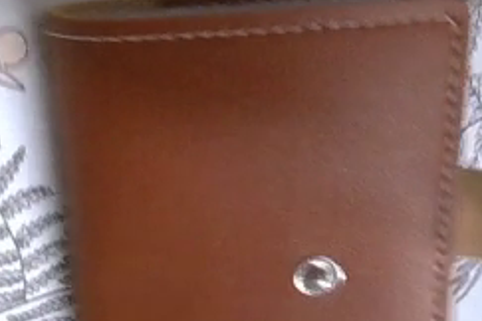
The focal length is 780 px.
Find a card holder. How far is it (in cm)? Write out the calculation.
Position in the image: (256, 137)
Edge pixels: (71, 253), (453, 227)
Size in pixels = sqrt((453 - 71)^2 + (253 - 227)^2) = 383 px
Real size: about 7.2 cm
Depth = focal length * real size / size in pixels = 780 * 7.2 / 383 = 14.7 cm
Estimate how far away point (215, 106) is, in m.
0.132
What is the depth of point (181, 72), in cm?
13.0
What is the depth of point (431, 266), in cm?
14.4
